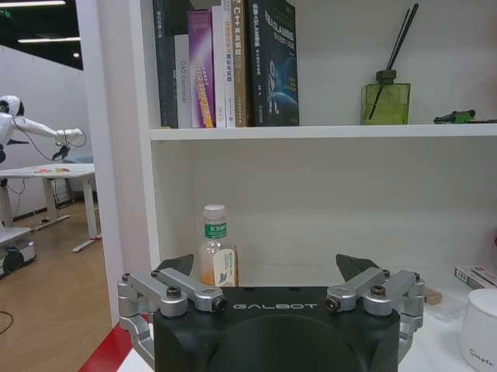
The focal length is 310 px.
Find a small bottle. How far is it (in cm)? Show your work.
Pixel: (385, 98)
Edge pixels: (362, 97), (409, 97)
Size in pixels = 409 − 362 = 47 px
Physical size ≈ 9.6 cm
Distance = focal length × physical size ÷ size in pixels = 310 × 9.6 ÷ 47 = 63.3 cm
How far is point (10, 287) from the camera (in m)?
2.25
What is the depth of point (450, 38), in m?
0.65
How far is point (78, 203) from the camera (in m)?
4.77
